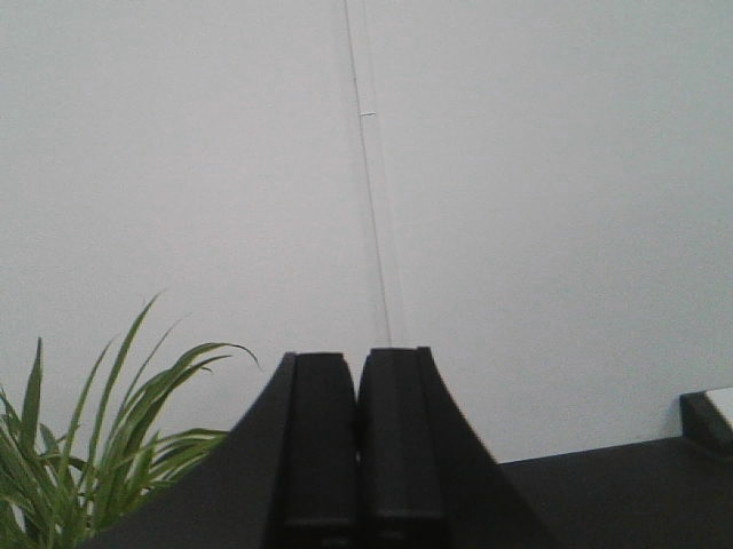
point (x=194, y=455) camera range = 50.0 cm.
point (x=325, y=40) distance from viewpoint = 86.2 cm.
point (x=583, y=360) z distance from camera = 90.9 cm.
point (x=443, y=344) depth (from camera) = 89.3 cm.
